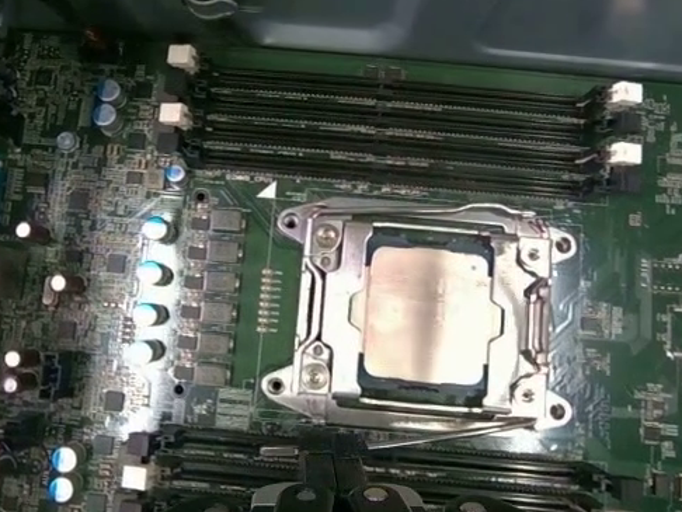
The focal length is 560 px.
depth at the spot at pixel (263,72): 19.7 cm.
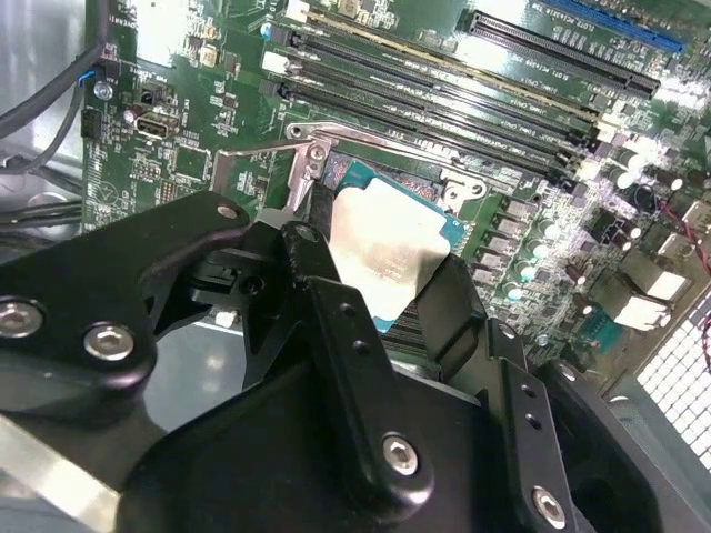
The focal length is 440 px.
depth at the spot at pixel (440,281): 14.6 cm.
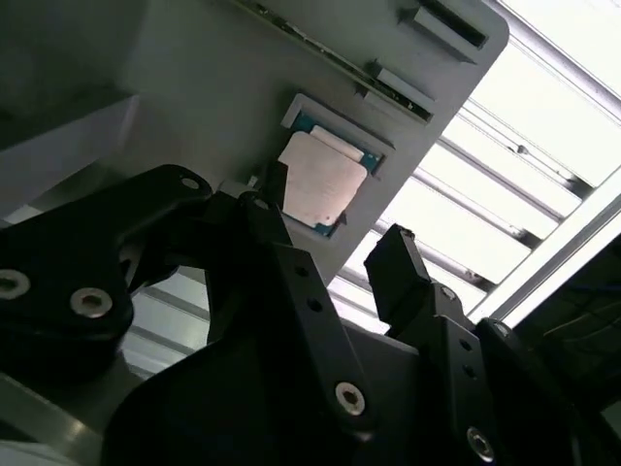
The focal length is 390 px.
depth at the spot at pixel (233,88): 18.8 cm.
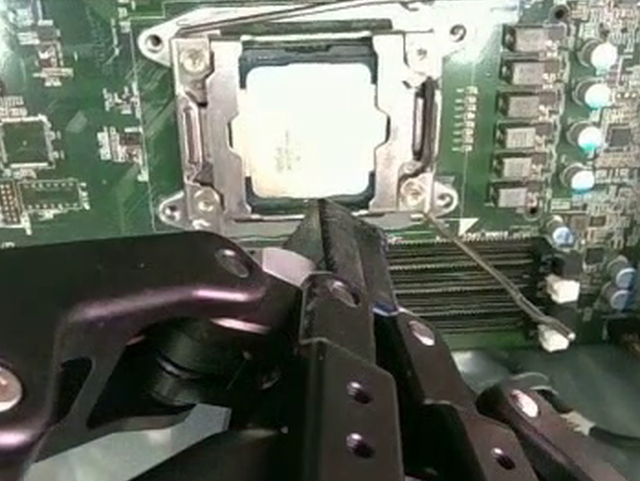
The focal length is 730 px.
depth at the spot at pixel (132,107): 23.7 cm.
